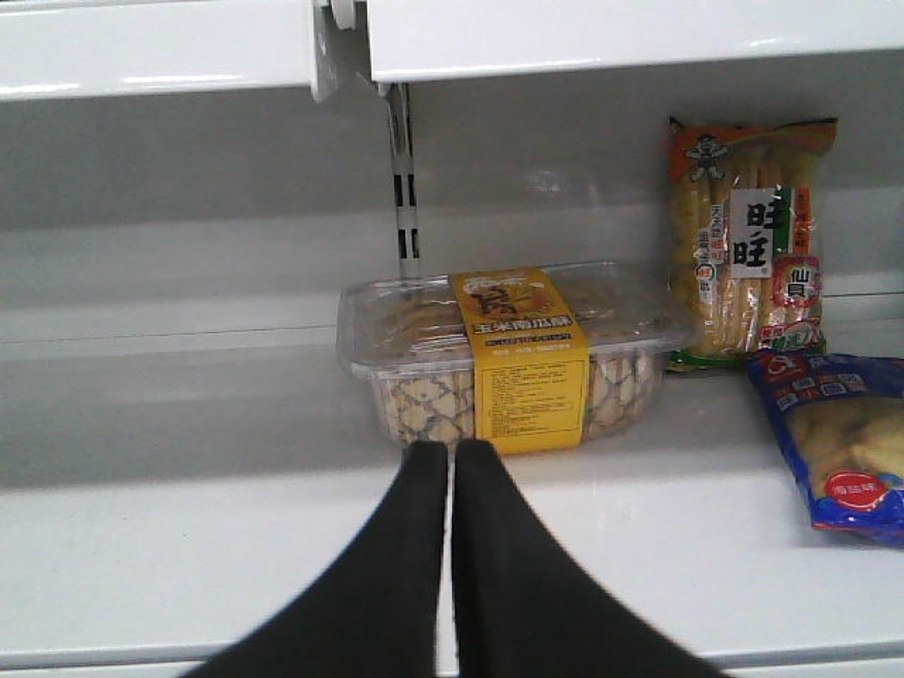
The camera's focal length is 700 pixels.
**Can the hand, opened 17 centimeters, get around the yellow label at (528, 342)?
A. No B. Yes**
B

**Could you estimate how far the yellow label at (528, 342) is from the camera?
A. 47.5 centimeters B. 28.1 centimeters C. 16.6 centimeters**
A

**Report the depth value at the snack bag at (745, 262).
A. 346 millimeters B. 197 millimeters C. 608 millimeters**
C

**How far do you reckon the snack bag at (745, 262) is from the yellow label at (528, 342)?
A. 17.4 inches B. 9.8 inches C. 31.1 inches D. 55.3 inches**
B

